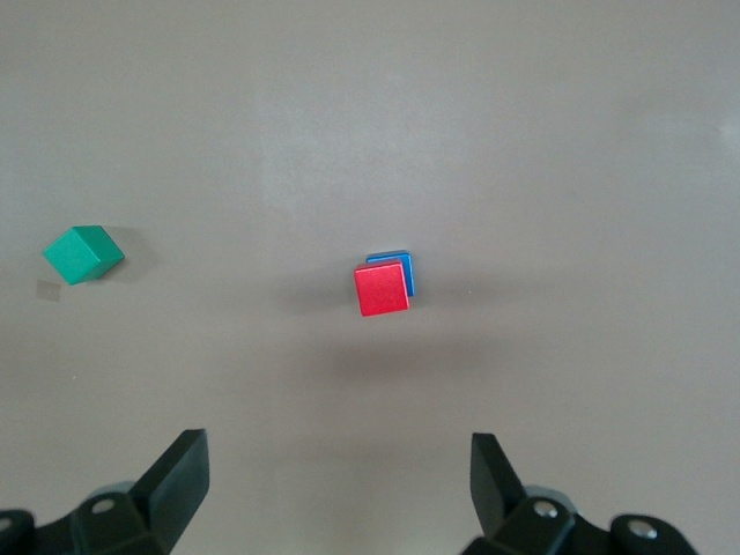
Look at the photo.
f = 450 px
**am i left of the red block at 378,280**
Yes

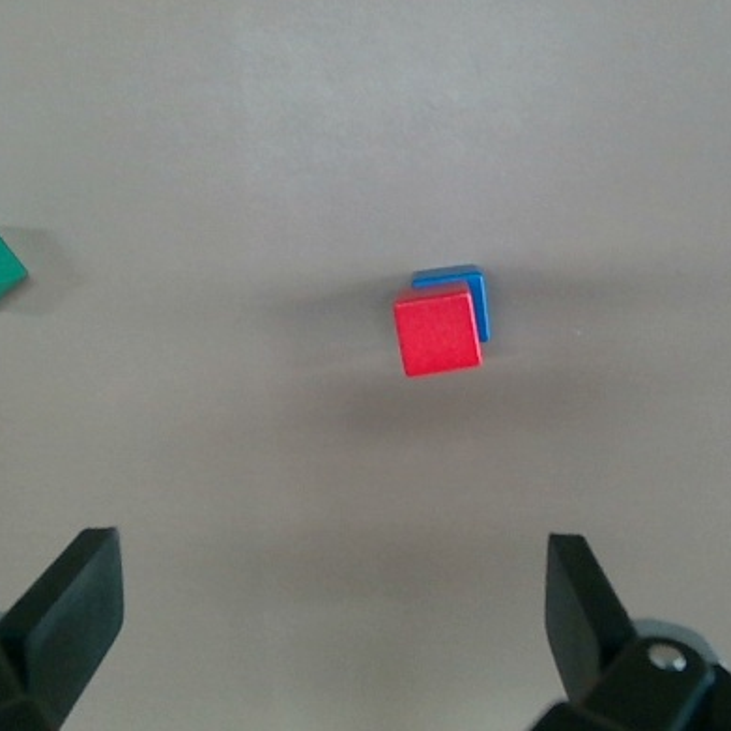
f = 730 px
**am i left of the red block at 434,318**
Yes

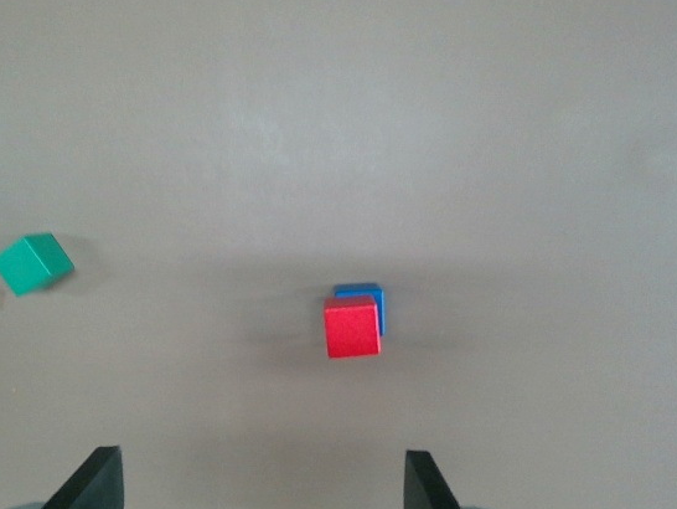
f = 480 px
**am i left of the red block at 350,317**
Yes

